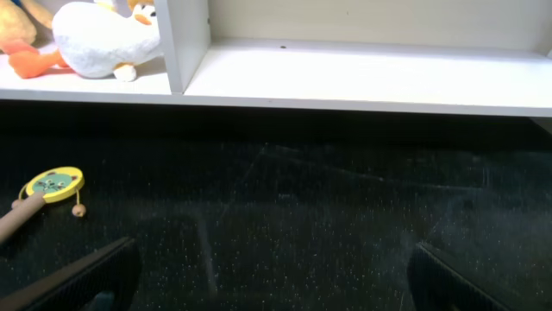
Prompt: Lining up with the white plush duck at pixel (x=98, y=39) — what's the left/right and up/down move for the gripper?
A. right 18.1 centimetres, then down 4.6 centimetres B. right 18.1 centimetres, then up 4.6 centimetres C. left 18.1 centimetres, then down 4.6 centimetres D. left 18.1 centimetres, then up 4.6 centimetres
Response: D

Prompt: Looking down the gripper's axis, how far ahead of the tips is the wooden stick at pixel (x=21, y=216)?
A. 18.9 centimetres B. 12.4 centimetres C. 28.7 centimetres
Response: B

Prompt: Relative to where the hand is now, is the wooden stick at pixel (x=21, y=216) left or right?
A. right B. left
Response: B

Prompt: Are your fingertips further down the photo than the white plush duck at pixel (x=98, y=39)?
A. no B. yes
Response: B

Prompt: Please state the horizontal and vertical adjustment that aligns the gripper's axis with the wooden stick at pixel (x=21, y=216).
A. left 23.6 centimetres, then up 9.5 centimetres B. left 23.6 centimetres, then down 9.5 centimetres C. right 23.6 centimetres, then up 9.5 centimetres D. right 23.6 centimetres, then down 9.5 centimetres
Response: B

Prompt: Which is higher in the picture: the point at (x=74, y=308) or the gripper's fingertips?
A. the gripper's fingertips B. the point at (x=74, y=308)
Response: A

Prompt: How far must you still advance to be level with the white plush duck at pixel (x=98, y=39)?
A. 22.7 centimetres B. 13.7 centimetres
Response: A

